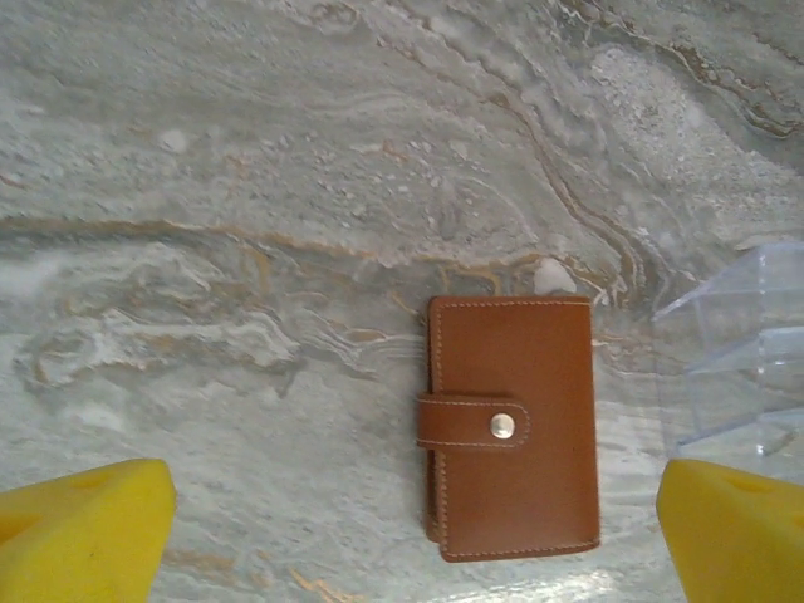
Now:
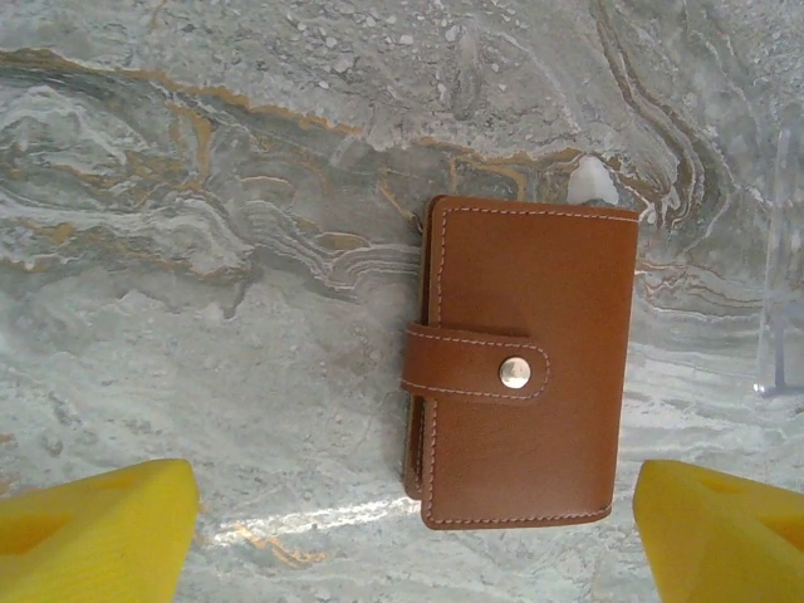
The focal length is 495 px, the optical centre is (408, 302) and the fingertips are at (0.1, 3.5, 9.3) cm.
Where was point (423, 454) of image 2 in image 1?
[437, 498]
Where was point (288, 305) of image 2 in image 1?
[326, 386]
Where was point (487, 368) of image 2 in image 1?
[480, 423]
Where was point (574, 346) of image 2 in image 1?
[548, 403]
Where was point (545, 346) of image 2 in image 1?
[524, 404]
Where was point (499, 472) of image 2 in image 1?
[499, 510]
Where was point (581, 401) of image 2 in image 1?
[558, 447]
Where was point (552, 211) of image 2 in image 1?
[519, 302]
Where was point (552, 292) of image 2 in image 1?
[526, 362]
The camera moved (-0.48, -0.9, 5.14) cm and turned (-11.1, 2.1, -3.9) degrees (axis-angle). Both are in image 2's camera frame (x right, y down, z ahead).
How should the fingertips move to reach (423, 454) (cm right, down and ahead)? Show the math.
Same point in image 1: (437, 498)
Lens distortion: small
With the camera's turn undone = (437, 498) rotated by (11.1, -2.1, 3.9) degrees = (408, 394)
Shift in y = 394 - 454 = -60 px
Pixels from centre = 394 - 302 = 92 px
Depth = (focal length * move down - pixels from centre * move ahead) / shift = (495 * (-0.9) - 92 * 5.14) / (-60) = (-445.5 - 472.88) / (-60) = -918.38 / (-60) = 15.3 cm
Right of the camera = (x - centre x) * depth / focal length = (423 - 408) * 15.3 / 495 = 0.5 cm
Down from the camera = (y - centre y) * depth / focal length = (454 - 302) * 15.3 / 495 = 4.7 cm
From the fingertips = (right, down, depth) - fingertips = (0.5, 4.7, 15.3) - (0.1, 3.5, 9.3) = (0.4, 1.2, 6.0) cm
Between the fingers? no
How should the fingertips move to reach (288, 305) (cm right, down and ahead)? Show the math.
Same point in image 1: (326, 386)
Lens distortion: small
With the camera's turn undone = (326, 386) rotated by (11.1, -2.1, 3.9) degrees = (306, 283)
Shift in y = 283 - 305 = -22 px
Pixels from centre = 283 - 302 = -19 px
Depth = (focal length * move down - pixels from centre * move ahead) / shift = (495 * (-0.9) - (-19) * 5.14) / (-22) = (-445.5 - (-97.66)) / (-22) = -347.84 / (-22) = 15.8 cm
Right of the camera = (x - centre x) * depth / focal length = (288 - 408) * 15.8 / 495 = -3.8 cm
Down from the camera = (y - centre y) * depth / focal length = (305 - 302) * 15.8 / 495 = 0.1 cm
From the fingertips = (right, down, depth) - fingertips = (-3.8, 0.1, 15.8) - (0.1, 3.5, 9.3) = (-3.9, -3.4, 6.5) cm
Between the fingers? no
